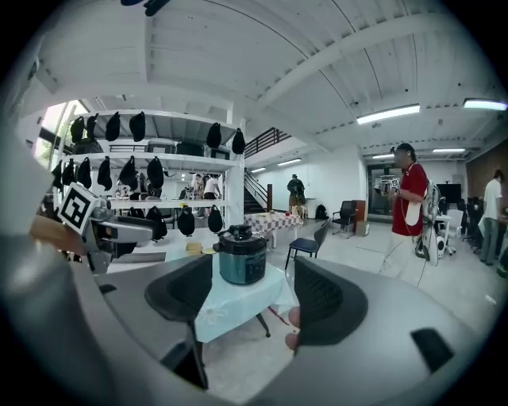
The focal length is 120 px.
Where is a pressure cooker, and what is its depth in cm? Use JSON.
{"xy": [241, 257], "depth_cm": 48.8}
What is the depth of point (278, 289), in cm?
54.2
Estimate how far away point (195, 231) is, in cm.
139.5
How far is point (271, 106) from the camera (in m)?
2.078
